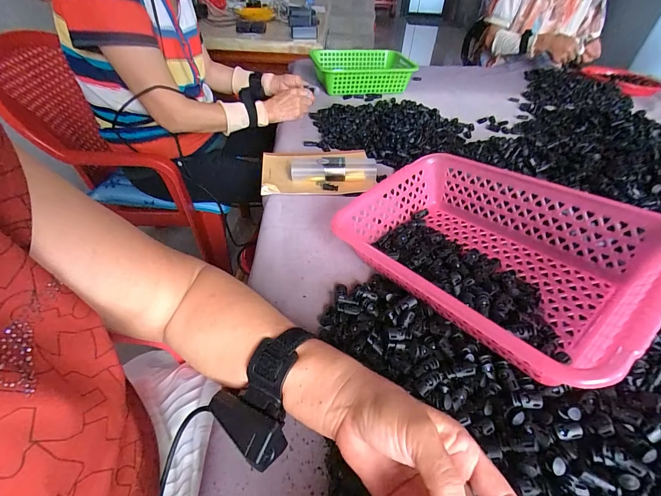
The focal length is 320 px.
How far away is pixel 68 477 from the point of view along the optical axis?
0.184 m

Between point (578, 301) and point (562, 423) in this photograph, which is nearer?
point (562, 423)

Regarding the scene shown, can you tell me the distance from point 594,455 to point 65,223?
16.72 inches

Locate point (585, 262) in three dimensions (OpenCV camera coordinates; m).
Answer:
(0.292, 0.015, 0.368)

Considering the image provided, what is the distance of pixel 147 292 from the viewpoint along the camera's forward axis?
28.6 centimetres

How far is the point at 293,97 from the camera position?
2.590 ft

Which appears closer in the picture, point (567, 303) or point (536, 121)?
point (567, 303)

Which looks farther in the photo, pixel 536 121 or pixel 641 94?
pixel 641 94

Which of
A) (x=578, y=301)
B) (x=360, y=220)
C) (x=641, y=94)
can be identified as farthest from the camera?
(x=641, y=94)

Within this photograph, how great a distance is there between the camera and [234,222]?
0.883 metres

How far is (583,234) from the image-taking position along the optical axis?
35.9 centimetres

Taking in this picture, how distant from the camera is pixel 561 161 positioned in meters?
0.514

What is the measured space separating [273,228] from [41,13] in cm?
119.9

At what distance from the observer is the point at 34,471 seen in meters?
0.174

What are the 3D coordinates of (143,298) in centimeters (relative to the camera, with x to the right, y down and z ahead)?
(-16.1, 4.3, 28.4)

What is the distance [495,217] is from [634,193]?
0.548ft

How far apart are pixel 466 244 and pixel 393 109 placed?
1.602ft

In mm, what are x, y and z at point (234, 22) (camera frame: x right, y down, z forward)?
(-558, -1316, 1858)

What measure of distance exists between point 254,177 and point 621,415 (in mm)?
800

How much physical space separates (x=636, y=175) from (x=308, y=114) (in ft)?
2.174

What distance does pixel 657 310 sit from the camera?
244mm

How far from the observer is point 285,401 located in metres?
0.269

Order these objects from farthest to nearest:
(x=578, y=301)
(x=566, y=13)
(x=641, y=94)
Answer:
(x=566, y=13)
(x=641, y=94)
(x=578, y=301)
